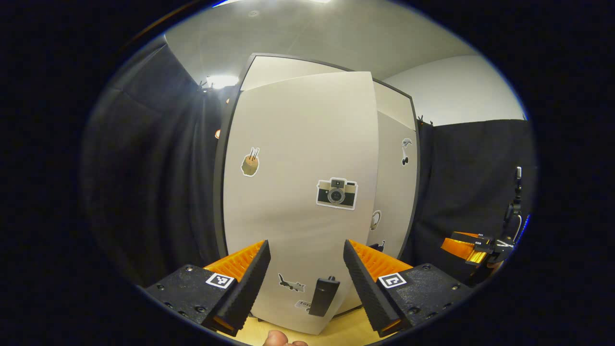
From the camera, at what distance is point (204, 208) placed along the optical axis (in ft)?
1.930

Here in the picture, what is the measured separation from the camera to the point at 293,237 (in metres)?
0.209

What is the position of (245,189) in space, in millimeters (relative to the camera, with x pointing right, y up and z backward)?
(-98, -26, -230)

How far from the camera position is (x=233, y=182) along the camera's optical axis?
23.6 centimetres

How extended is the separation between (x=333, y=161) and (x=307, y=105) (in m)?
0.103

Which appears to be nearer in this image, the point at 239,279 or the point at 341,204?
the point at 239,279

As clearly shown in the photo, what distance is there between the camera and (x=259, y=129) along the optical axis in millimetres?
229

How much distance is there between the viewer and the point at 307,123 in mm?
208

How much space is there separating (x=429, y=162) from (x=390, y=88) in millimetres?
829

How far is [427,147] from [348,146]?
44.32 inches

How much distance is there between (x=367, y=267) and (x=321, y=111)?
214 millimetres

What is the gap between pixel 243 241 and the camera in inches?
8.96

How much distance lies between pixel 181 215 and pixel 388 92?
0.985 meters

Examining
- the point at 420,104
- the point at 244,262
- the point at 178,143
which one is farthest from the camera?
the point at 420,104

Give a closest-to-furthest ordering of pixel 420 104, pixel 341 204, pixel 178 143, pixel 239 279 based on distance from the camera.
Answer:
1. pixel 239 279
2. pixel 341 204
3. pixel 178 143
4. pixel 420 104

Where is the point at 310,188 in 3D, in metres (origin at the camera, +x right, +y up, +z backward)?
(0.003, -0.021, -0.205)

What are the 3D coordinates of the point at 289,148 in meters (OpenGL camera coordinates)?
(-0.025, 0.043, -0.214)

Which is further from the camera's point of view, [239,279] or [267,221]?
[267,221]

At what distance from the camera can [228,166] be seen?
0.785 feet

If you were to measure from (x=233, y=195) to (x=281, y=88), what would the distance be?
222 millimetres

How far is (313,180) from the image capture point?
20.4 centimetres

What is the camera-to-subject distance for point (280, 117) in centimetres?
22.0

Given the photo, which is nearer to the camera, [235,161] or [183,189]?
[235,161]
